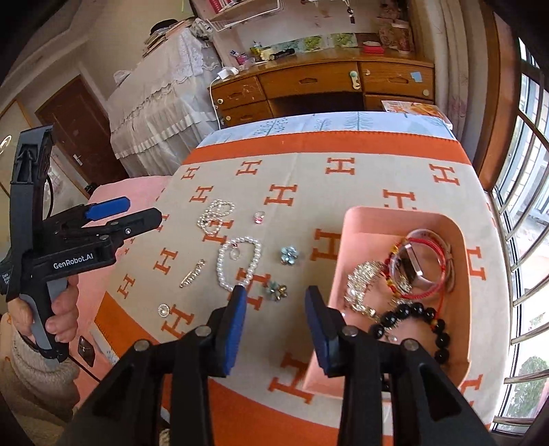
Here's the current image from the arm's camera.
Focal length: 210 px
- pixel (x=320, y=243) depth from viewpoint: 24.6 cm
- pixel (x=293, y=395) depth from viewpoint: 15.9 cm
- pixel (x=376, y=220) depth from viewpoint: 20.7 cm
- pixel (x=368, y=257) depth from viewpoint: 21.3 cm
